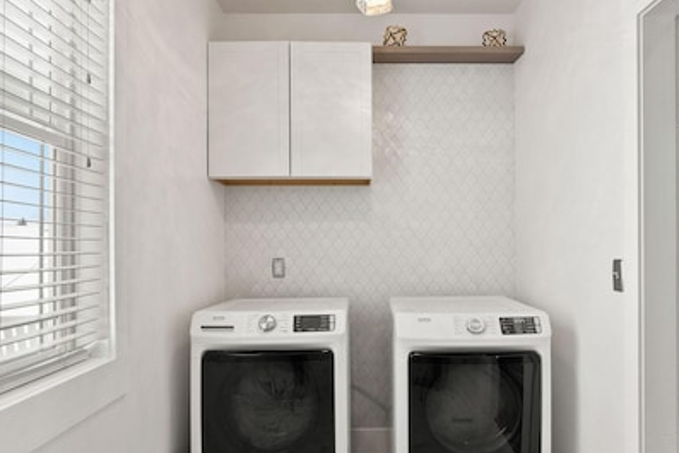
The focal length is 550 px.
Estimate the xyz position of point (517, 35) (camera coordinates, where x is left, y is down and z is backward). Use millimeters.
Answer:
(-995, -1061, -3061)

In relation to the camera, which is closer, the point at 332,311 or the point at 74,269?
the point at 74,269

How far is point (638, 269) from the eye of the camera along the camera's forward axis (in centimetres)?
170

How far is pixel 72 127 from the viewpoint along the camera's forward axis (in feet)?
5.36

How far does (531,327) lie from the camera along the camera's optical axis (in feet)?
7.14

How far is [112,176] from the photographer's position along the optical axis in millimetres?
1747

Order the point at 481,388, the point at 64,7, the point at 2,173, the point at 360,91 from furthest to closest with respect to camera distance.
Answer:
the point at 360,91
the point at 481,388
the point at 64,7
the point at 2,173

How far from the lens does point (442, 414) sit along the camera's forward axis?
220 cm

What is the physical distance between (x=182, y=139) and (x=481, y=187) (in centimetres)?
164

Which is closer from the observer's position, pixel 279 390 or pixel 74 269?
pixel 74 269

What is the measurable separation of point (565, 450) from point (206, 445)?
1.55 m

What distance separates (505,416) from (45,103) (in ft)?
6.33

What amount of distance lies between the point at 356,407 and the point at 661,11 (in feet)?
7.88

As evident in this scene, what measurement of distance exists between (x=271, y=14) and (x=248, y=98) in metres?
0.66

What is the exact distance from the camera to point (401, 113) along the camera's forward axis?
315 centimetres

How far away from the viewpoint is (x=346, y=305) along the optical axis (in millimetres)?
2479

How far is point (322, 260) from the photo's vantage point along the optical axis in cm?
313

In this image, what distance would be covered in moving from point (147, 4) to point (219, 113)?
80cm

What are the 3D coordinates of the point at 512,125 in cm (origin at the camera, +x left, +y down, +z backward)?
(-99, -57, -313)

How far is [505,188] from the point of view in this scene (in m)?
3.11

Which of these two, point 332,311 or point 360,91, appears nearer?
point 332,311

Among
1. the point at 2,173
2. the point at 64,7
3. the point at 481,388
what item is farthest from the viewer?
the point at 481,388

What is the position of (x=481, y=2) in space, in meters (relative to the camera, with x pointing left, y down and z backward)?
(-0.77, -1.21, -3.00)
